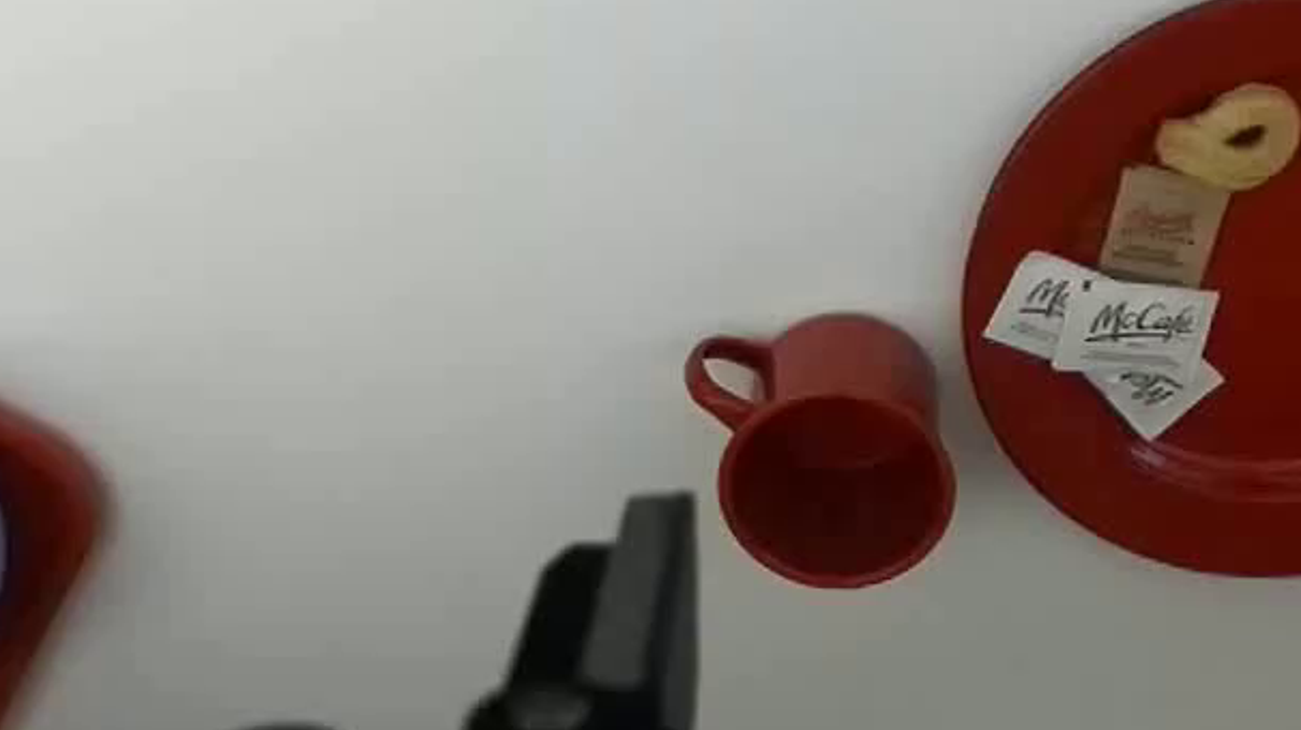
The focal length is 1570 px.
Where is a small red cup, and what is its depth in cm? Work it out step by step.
Pixel: (836, 475)
Endpoints: (799, 322), (852, 587)
Apparent size = √((852 − 799)² + (587 − 322)²) = 270 px
True size ≈ 11.0 cm
Distance = focal length × true size ÷ apparent size = 1570 × 11.0 ÷ 270 = 64.0 cm
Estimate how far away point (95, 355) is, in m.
0.694
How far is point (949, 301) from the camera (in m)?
0.652
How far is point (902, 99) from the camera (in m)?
0.612
